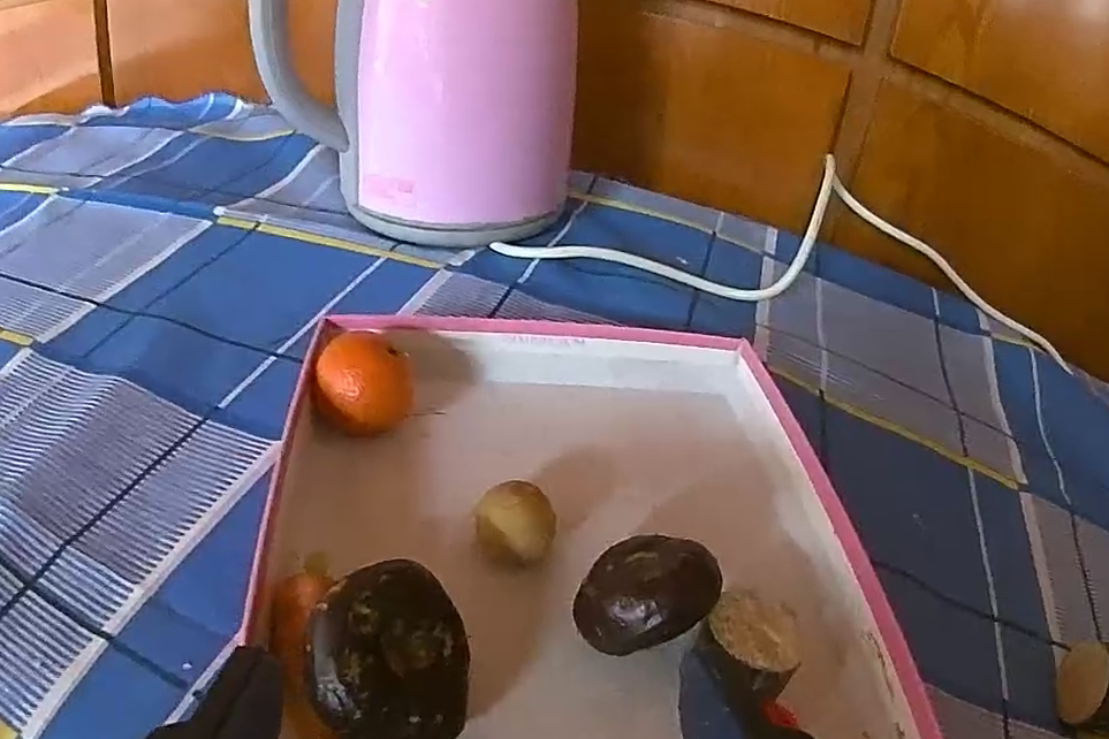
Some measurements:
Tell me if the small tan fruit at (513, 516) is wider than 1.5 centimeters.
Options: Yes | No
=> Yes
How much distance separates the camera from the small tan fruit at (513, 516)?
Options: 23 centimeters | 11 centimeters
=> 23 centimeters
